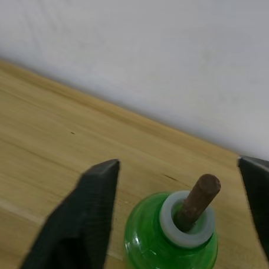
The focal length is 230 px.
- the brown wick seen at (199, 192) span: 2.5 centimetres
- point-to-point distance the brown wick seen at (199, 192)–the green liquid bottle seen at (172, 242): 2.3 centimetres
